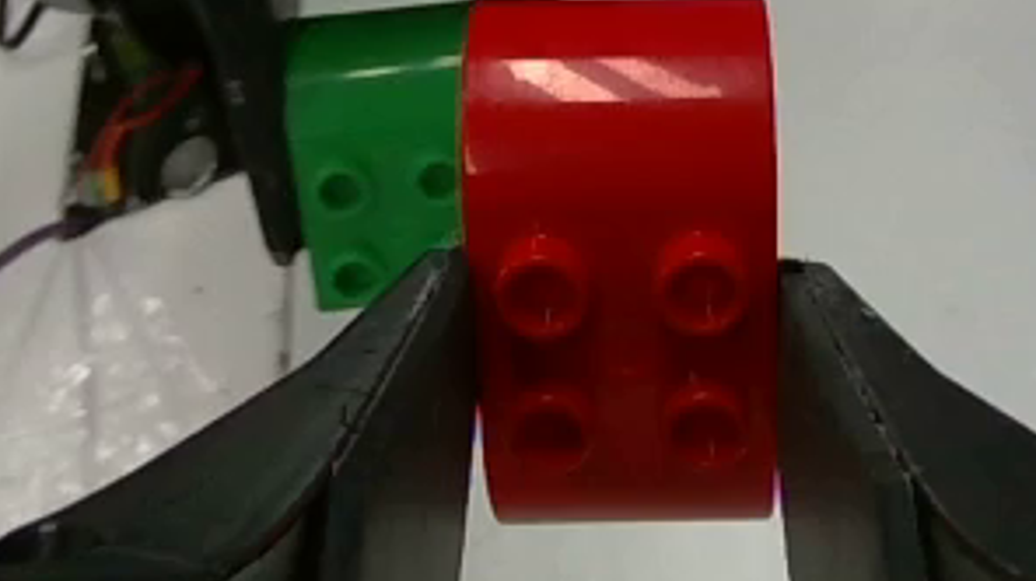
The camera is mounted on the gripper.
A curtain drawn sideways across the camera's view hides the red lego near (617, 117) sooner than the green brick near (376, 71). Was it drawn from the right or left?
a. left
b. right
b.
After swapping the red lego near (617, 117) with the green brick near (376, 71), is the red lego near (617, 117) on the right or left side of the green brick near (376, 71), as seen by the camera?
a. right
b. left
b.
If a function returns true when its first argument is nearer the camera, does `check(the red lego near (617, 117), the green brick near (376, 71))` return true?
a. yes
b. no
a.
